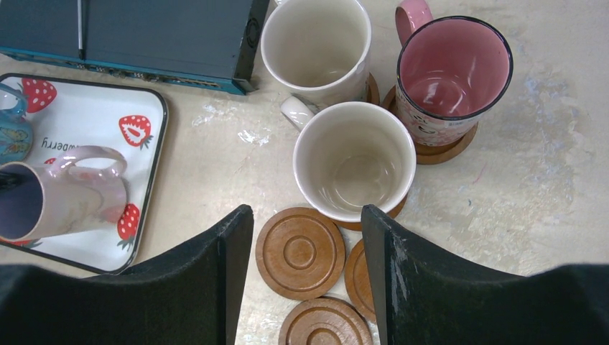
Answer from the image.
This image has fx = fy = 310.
Turning the photo 90 degrees so its left edge becomes the bottom, would the pink-lined mug at x=455, y=61 be below or above the gripper? Format: JSON
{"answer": "above"}

If the picture were mirrored vertically, on which side of the pink-lined mug at x=455, y=61 would the purple-lined mug at x=57, y=195 show up, right or left? Format: JSON
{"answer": "left"}

If the arm must grab whichever item is horizontally nearer the right edge of the image, which does it take, the purple-lined mug at x=57, y=195 or the cream mug at x=354, y=163? Format: JSON
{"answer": "the cream mug"}

